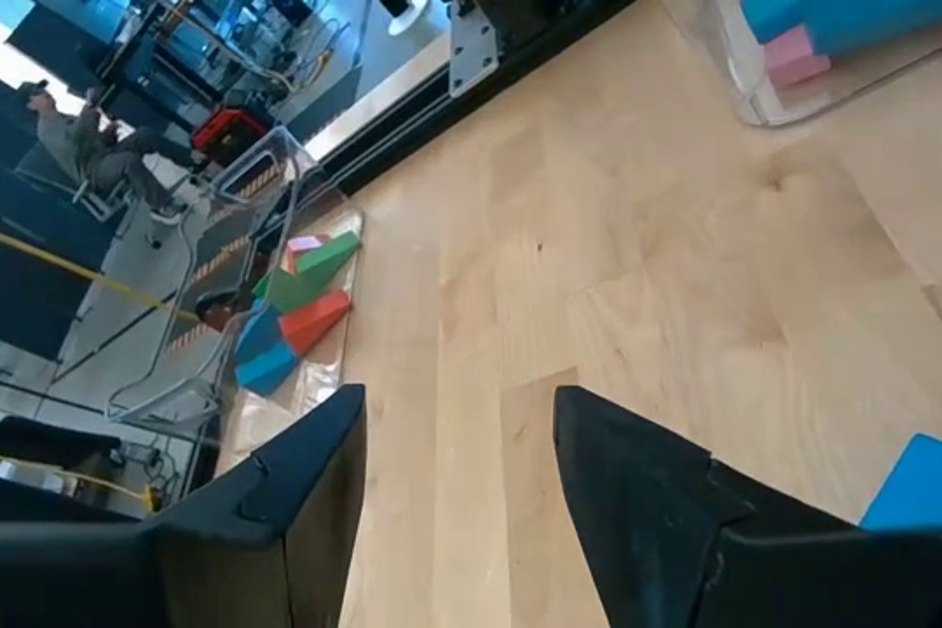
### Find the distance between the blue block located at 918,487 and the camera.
I'd estimate 174 mm.

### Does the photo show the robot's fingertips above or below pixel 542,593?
The robot's fingertips appear above pixel 542,593 in the photo.

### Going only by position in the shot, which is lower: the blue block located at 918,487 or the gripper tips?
The blue block located at 918,487 is lower in the shot.

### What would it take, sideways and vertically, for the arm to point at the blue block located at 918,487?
That's 147 mm right and 53 mm down.

